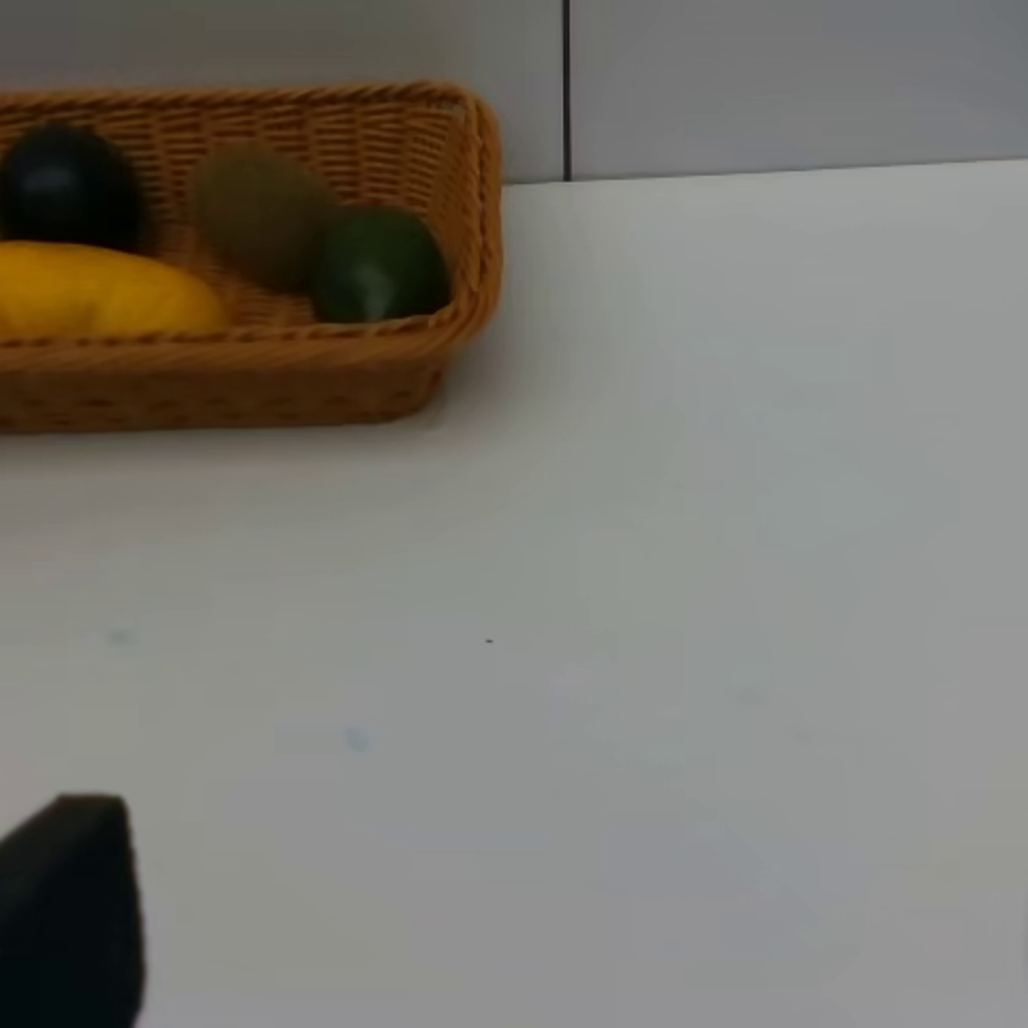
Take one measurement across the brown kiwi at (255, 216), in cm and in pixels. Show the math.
Physical size ≈ 5.2 cm
Edges: (235, 269), (280, 155)
Size in pixels = √((280 - 235)² + (269 - 155)²) = 123 px
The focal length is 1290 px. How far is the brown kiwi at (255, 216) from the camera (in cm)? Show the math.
Distance from the camera = focal length × physical size / size in pixels = 1290 × 5.2 / 123 = 54.5 cm
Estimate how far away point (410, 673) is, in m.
0.429
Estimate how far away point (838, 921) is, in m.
0.363
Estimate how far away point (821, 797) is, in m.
0.391
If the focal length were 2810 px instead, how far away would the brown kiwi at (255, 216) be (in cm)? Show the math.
Distance from the camera = focal length × physical size / size in pixels = 2810 × 5.2 / 123 = 118.8 cm
